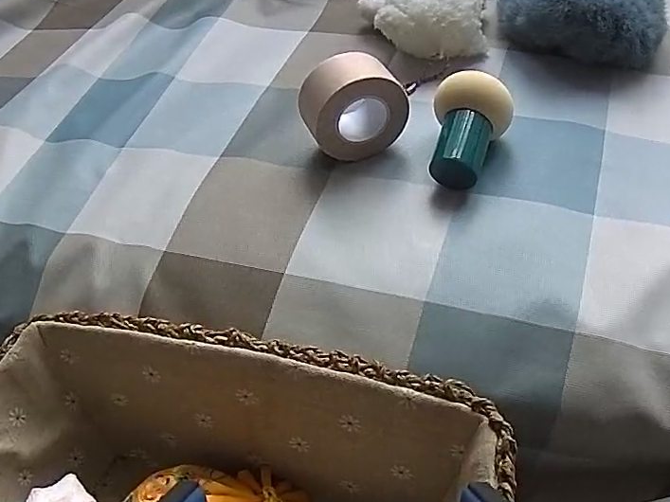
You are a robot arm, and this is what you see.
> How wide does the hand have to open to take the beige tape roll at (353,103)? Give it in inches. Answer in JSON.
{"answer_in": 1.8}
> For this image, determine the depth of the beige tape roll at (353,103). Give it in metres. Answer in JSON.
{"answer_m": 0.308}
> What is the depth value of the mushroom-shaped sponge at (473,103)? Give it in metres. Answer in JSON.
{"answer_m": 0.307}
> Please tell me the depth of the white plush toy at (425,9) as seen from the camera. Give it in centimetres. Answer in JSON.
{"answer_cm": 34.9}
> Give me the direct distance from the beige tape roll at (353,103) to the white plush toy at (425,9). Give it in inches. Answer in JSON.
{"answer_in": 3.5}
